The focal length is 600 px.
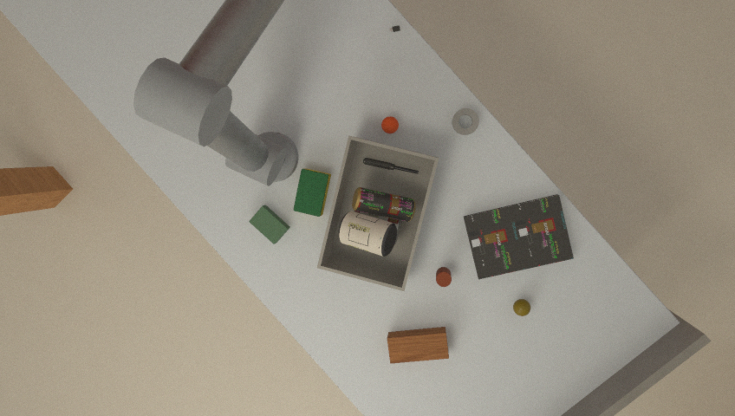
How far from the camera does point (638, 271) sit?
6.482 ft

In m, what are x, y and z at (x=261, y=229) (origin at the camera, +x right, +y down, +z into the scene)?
(-0.253, 0.051, 1.423)

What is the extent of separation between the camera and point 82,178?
2168 mm

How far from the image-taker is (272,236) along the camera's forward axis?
1421mm

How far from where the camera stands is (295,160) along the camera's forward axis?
1.395 meters

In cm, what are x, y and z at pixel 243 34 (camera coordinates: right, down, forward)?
(-17.8, -24.9, 85.5)

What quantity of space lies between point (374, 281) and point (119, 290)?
4.225 ft

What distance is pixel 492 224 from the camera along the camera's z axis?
4.491 ft

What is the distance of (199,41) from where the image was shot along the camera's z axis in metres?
0.837

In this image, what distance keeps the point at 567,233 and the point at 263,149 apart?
703 mm

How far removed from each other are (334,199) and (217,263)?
0.983 meters

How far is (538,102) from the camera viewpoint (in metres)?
1.961

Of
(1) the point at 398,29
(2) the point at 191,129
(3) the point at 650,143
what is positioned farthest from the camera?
(3) the point at 650,143

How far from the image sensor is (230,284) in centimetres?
214.2

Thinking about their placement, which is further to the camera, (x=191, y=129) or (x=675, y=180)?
(x=675, y=180)

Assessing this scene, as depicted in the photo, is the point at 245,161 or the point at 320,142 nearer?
the point at 245,161

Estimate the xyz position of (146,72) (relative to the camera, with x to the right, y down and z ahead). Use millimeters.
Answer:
(-292, -180, 791)

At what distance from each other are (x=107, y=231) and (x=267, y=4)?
1.568 m

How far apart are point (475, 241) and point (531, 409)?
429 mm

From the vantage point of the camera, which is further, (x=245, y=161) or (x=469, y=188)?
(x=469, y=188)

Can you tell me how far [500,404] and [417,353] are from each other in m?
0.245

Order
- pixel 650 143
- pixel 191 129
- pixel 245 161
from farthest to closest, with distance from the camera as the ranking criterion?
pixel 650 143
pixel 245 161
pixel 191 129

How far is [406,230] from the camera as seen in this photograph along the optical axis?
1.410 metres
